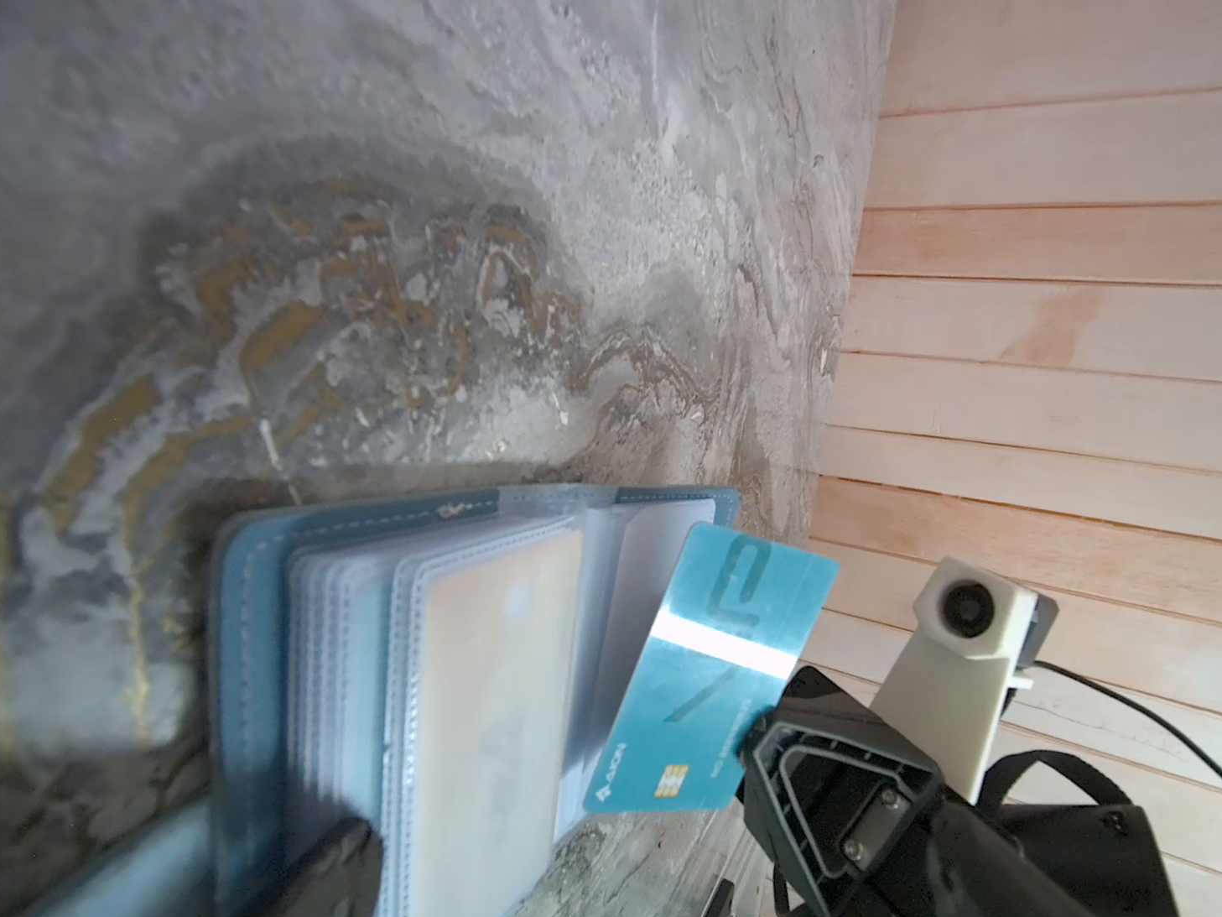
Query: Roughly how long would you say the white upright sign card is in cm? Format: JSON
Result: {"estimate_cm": null}
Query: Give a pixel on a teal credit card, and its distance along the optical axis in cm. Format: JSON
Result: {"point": [716, 670], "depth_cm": 15.9}
